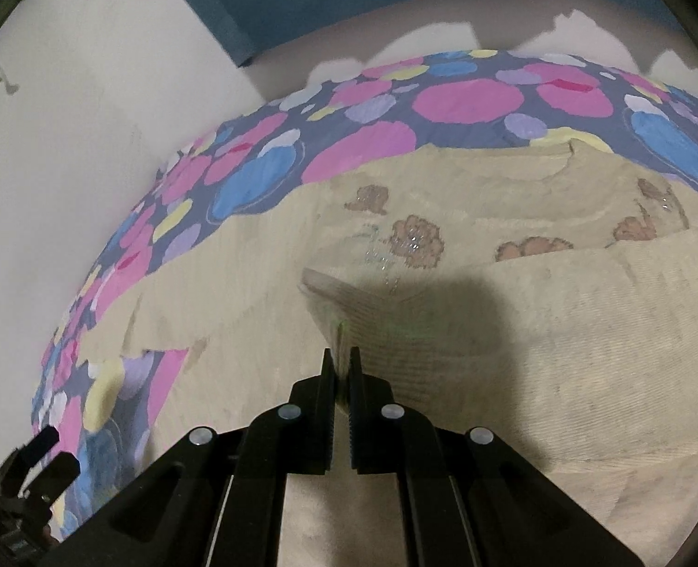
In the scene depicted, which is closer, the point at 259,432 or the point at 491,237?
the point at 259,432

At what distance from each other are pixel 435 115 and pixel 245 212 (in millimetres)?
251

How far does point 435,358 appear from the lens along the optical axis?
13.0 centimetres

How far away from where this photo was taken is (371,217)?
0.212 metres

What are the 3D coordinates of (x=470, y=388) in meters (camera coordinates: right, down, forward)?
(0.056, 0.047, 0.114)

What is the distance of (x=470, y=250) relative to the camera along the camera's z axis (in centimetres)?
16.0

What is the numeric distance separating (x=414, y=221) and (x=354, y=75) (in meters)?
0.501

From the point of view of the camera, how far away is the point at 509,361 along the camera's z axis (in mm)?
113

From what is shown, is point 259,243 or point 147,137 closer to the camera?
point 259,243

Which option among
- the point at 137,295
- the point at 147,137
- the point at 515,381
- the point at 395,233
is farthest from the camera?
the point at 147,137

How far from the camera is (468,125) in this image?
0.810 ft

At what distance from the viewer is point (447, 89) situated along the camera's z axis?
1.032ft

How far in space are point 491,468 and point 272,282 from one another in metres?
0.189

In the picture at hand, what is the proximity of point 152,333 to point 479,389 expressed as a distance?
0.943 feet

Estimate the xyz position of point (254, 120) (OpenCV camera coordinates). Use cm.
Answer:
(-22.2, -39.0, 56.9)

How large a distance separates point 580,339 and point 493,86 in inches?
14.12

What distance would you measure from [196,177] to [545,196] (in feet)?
1.935

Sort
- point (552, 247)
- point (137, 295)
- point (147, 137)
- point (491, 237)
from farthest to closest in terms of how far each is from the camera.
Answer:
point (147, 137) > point (137, 295) > point (491, 237) > point (552, 247)

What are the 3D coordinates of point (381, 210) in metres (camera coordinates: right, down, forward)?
(0.025, -0.056, 0.214)

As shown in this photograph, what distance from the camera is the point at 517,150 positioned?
198mm

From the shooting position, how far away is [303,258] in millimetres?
212

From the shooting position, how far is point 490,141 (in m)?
0.220

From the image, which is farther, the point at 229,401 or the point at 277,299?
the point at 277,299
